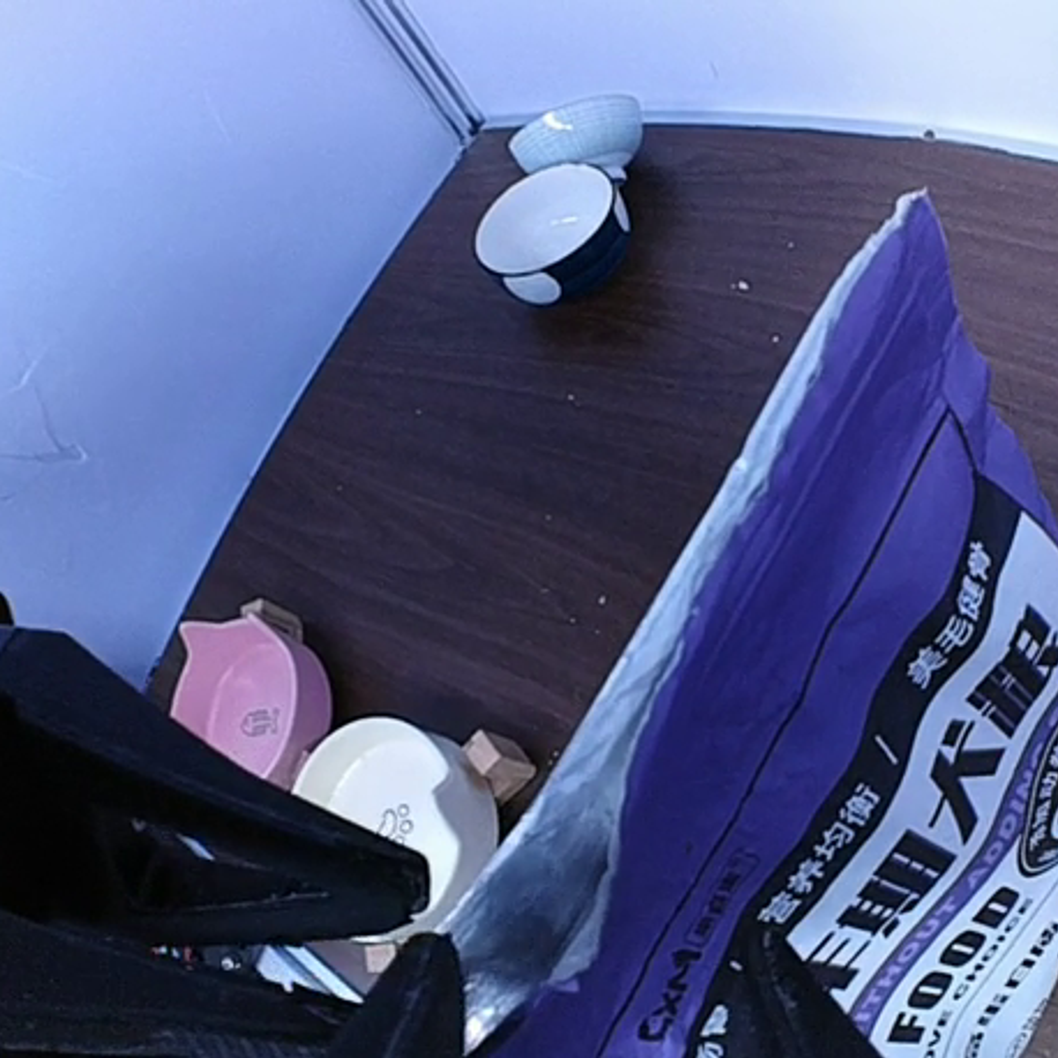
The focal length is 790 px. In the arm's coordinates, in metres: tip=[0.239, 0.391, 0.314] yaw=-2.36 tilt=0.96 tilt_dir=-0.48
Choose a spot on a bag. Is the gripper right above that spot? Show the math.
Bag: at (851, 749)
Going straight down, the gripper lands at: (665, 958)
Error right in the picture: about 0.031 m
Error up in the picture: about 0.035 m
Picture right, in the arm's axes = (cos(yaw), sin(yaw)) = (cos(-2.36), sin(-2.36)) = (-0.710, -0.704)
Picture up, in the arm's axes = (-sin(yaw), cos(yaw)) = (0.704, -0.710)
Move = error right * picture right + error up * picture up = 0.031 * (-0.710, -0.704) + 0.035 * (0.704, -0.710) = (0.003, -0.047) m
New position = tip + move = (0.239, 0.391) + (0.003, -0.047) = (0.242, 0.344) m
Distance to move = sqrt(0.003^2 + (-0.047)^2) = 0.047 m
Lined up (within 0.02 m)? 0.047 >= 0.02, so no
